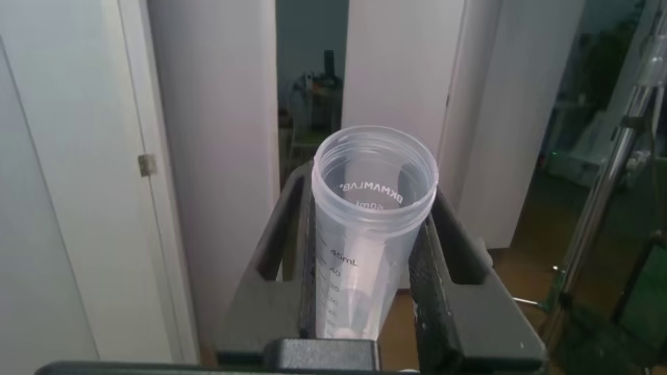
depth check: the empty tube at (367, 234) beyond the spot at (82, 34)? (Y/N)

N.

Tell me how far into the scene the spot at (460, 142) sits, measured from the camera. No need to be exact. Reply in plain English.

From the look of it, the spot at (460, 142) is 1487 mm from the camera.

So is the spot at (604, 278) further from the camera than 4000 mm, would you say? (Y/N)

N.

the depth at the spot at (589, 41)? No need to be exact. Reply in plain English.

The distance between the camera and the spot at (589, 41) comes out to 2657 mm.

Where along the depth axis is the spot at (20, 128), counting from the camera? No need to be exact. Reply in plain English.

The spot at (20, 128) sits 785 mm from the camera.

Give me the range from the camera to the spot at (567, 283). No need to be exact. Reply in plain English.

Seen from the camera, the spot at (567, 283) lies at a depth of 827 mm.

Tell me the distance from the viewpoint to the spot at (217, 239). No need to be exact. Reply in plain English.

The spot at (217, 239) has a depth from the camera of 1012 mm.

